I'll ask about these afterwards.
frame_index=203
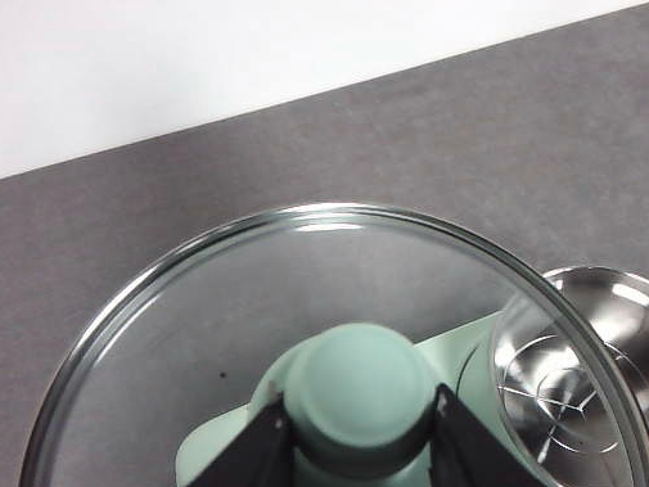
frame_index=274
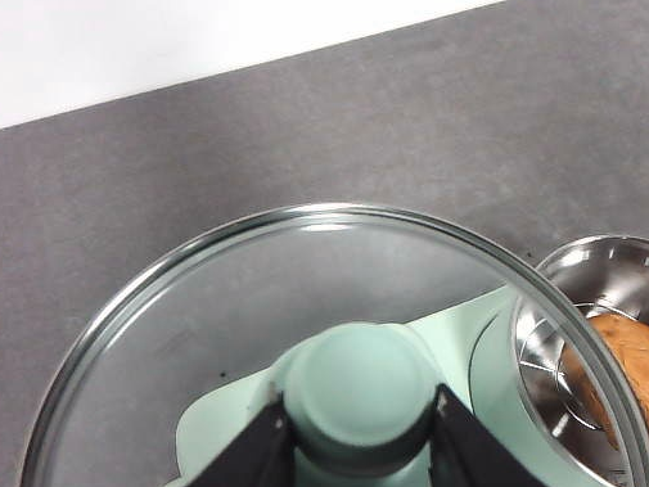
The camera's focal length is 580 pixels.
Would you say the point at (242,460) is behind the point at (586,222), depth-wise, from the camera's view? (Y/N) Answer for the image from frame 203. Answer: N.
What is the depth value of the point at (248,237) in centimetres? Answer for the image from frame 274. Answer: From where the picture was taken, the point at (248,237) is about 18.1 cm away.
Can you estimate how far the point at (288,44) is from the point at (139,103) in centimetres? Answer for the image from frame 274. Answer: The distance separating the point at (139,103) and the point at (288,44) is roughly 15.3 cm.
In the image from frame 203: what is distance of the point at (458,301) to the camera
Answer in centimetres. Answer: The point at (458,301) has a depth from the camera of 47.2 cm.
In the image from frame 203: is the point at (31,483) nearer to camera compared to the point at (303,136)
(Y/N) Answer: Y.
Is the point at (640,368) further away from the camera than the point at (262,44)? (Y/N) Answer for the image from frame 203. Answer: N.
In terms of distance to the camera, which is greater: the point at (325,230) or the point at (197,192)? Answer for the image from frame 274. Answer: As for the point at (325,230) and the point at (197,192), the farther away is the point at (197,192).
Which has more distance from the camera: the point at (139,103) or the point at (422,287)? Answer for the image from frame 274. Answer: Depth comparison of the point at (422,287) and the point at (139,103): the farther is the point at (139,103).
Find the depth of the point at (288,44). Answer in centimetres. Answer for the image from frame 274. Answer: The camera is separated from the point at (288,44) by 58.6 cm.
